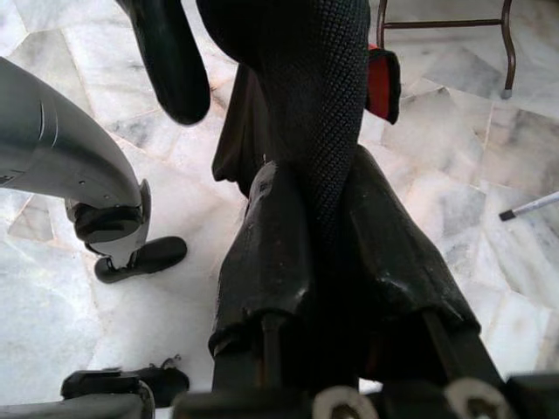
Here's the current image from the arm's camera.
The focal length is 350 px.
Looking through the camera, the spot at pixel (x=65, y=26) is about 975 mm away.
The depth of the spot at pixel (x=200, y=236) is 811 mm.
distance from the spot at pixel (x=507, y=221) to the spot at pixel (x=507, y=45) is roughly 547 mm
